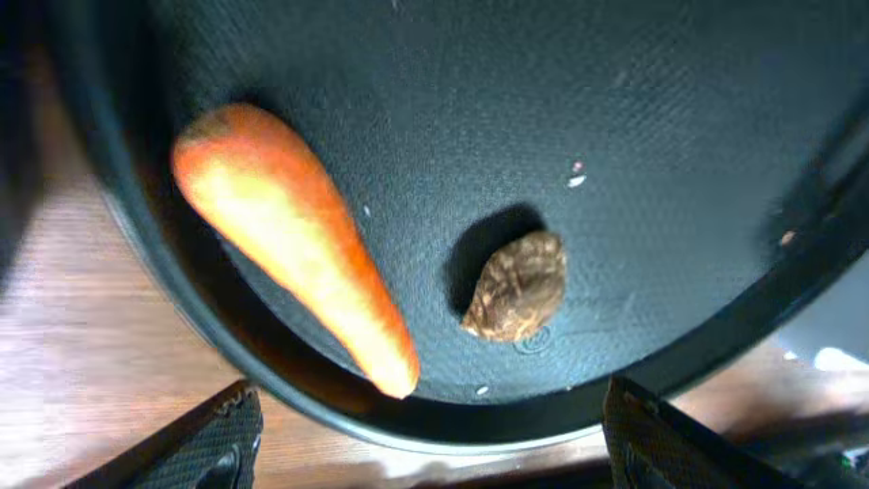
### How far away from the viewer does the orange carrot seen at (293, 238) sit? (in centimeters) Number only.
12.2

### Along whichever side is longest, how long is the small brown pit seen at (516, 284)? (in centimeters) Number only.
4.8

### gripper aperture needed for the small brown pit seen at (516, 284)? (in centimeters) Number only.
3.4

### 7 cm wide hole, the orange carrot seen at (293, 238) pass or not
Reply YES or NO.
YES.

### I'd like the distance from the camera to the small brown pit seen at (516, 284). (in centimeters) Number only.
17.3

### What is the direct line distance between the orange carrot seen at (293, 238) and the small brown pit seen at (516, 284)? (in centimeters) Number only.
8.9

